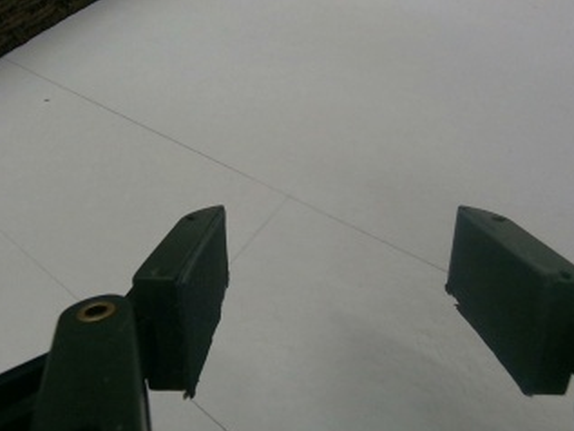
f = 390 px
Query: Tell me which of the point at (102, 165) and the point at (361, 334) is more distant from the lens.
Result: point at (102, 165)
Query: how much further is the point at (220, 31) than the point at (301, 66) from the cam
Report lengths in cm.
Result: 4.2
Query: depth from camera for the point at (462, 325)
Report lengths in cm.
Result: 13.9
